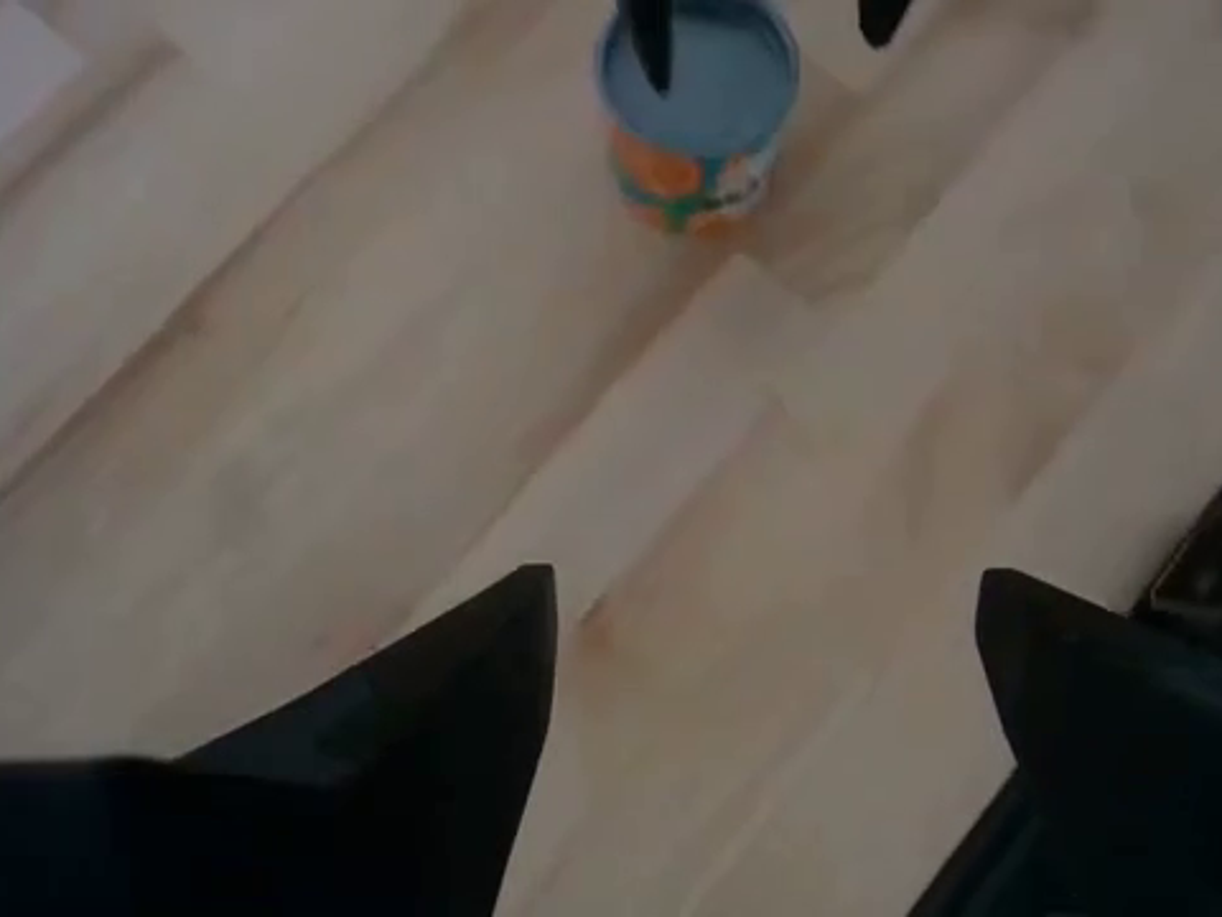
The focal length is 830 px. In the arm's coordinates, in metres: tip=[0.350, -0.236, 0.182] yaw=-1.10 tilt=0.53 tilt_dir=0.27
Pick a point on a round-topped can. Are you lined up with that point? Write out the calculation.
Round-topped can: pixel (691, 136)
Going straight down, the gripper lands at: (673, 608)
Gap right in the image ≈ -0.001 m
Gap up in the image ≈ 0.143 m
Image right, in the arm's axes = (cos(yaw), sin(yaw)) = (cos(-1.10), sin(-1.10)) = (0.454, -0.891)
Image up, in the arm's axes = (-sin(yaw), cos(yaw)) = (0.891, 0.454)
Move = gap right × image right + gap up × image up = -0.001 × (0.454, -0.891) + 0.143 × (0.891, 0.454) = (0.127, 0.066) m
Goal = tip + move = (0.350, -0.236) + (0.127, 0.066) = (0.477, -0.170) m
Distance to move = √(0.127² + 0.066²) = 0.143 m
Lined up (within 0.02 m)? 0.143 ≥ 0.02, so no
